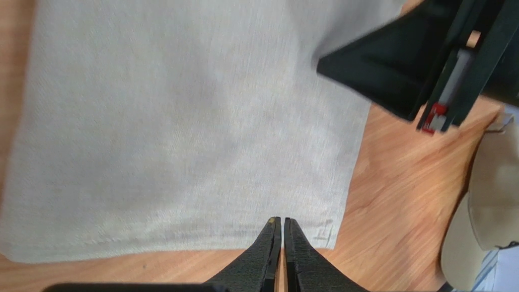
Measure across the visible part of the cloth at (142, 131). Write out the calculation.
Real size ≈ 25.1 cm
Opposite edges: (18, 131), (362, 131)
Size in the image = 362 − 18 = 344 px
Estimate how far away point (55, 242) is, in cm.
17.1
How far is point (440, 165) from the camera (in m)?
0.43
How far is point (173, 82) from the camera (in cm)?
18.9
